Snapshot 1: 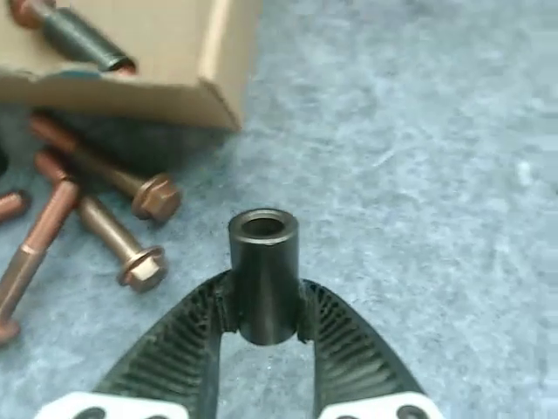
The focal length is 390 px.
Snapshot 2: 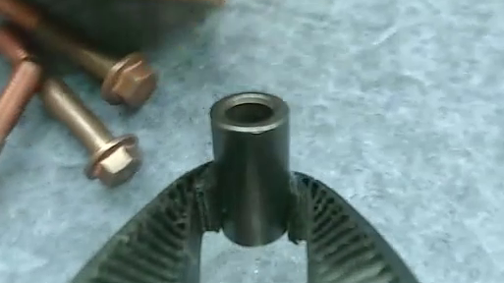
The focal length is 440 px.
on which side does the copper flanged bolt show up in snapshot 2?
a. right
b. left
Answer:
b. left
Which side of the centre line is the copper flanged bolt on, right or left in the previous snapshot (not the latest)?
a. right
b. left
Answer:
b. left
